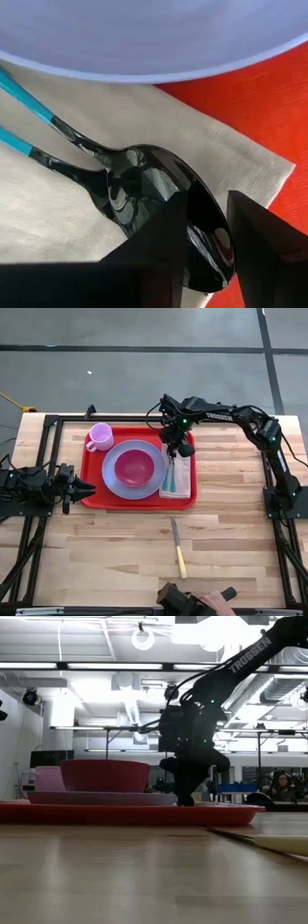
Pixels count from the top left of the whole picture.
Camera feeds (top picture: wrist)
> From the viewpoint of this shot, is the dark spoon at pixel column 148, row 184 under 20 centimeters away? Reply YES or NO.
YES
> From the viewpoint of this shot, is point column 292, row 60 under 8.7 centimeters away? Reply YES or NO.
NO
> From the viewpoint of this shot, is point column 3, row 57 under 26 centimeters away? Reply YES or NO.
YES
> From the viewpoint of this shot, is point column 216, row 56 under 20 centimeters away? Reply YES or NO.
YES
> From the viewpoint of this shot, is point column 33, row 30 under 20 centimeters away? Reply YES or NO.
YES
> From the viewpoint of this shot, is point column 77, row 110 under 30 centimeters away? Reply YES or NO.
YES
